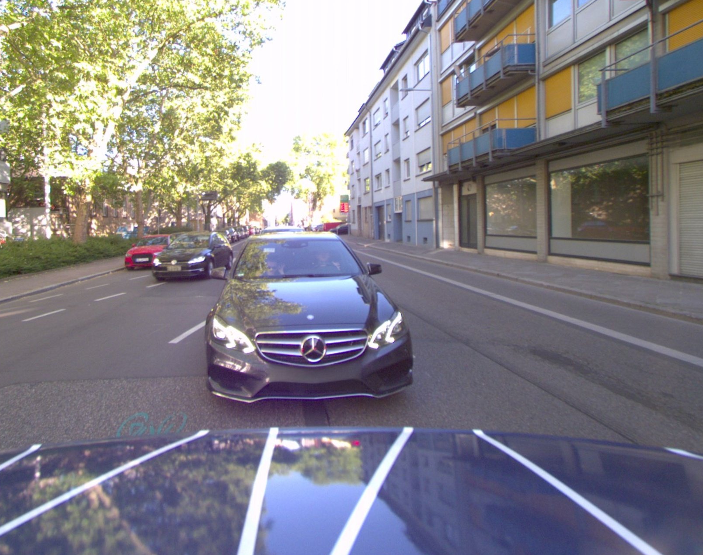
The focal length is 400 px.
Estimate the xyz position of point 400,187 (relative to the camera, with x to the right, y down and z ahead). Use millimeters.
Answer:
(3183, -6565, 29191)

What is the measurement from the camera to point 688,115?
883cm

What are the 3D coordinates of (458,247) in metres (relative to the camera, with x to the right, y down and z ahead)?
(4.89, -1.54, 20.48)

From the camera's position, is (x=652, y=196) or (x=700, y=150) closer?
(x=700, y=150)

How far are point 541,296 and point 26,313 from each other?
11.6 meters

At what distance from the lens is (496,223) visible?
18148 mm

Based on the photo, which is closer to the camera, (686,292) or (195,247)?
(686,292)

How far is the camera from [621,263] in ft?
38.5

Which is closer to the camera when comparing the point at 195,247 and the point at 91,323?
the point at 91,323

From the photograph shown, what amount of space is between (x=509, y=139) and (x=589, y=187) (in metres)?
6.77

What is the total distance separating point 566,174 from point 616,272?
11.0 feet

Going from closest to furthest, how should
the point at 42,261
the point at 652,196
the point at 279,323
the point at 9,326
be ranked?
the point at 279,323
the point at 9,326
the point at 652,196
the point at 42,261

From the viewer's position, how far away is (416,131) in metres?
24.8

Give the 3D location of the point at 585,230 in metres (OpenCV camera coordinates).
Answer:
(9.53, -2.15, 18.93)

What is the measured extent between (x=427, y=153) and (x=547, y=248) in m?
11.4

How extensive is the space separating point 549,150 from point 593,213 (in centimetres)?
767

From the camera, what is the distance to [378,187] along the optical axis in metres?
36.1

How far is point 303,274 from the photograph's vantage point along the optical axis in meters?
6.49

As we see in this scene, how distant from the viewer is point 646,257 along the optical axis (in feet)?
36.1

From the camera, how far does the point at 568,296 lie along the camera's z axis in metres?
9.89

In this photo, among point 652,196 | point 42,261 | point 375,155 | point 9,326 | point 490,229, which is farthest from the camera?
point 375,155

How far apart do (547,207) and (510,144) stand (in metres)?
2.36

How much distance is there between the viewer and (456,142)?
789 inches
